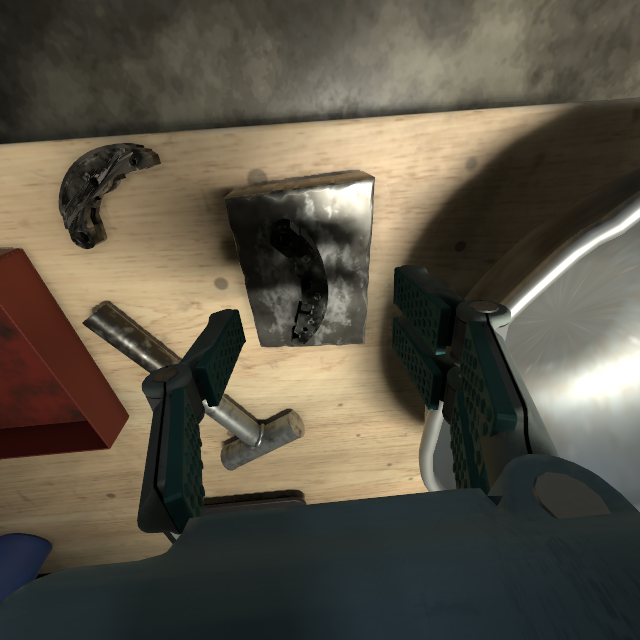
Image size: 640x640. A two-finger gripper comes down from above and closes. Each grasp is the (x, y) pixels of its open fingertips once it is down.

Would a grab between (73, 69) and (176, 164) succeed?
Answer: No

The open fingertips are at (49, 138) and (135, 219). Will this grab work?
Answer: Yes

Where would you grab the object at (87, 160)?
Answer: [[60, 154], [127, 206]]

